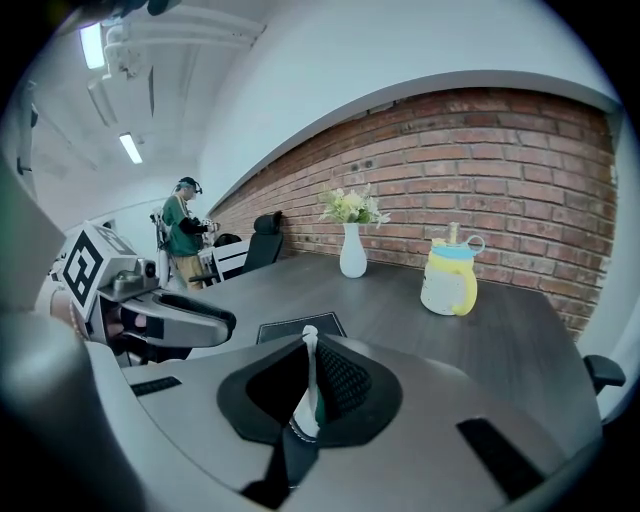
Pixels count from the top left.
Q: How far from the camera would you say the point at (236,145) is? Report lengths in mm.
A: 1125 mm.
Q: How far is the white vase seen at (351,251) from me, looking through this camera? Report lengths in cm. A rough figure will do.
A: 55 cm.
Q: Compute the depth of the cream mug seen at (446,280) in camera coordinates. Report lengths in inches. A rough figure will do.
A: 11 in.
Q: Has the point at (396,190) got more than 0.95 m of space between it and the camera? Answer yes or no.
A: No.
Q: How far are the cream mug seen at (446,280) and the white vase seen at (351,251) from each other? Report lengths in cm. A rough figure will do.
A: 33 cm.
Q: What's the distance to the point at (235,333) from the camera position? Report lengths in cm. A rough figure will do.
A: 33 cm.
